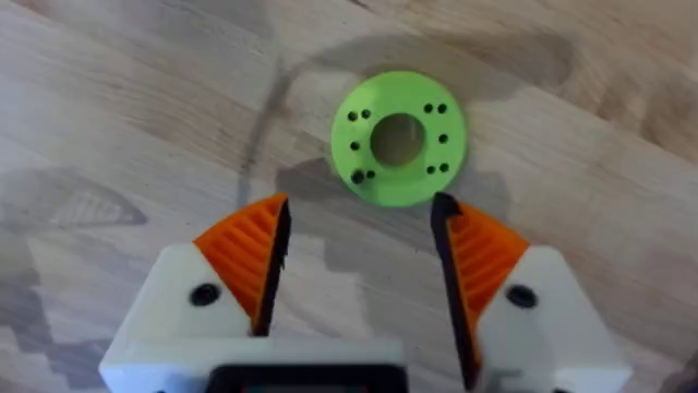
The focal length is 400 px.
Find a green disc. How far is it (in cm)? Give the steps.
Location: (396, 93)
Edge pixels: (332, 138), (466, 138)
Size in pixels = 466 - 332 = 134 px
Physical size: about 8.6 cm
Distance = focal length * physical size / size in pixels = 400 * 8.6 / 134 = 25.7 cm
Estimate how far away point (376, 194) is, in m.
0.267
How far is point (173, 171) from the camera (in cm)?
28.3
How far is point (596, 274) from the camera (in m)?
0.300
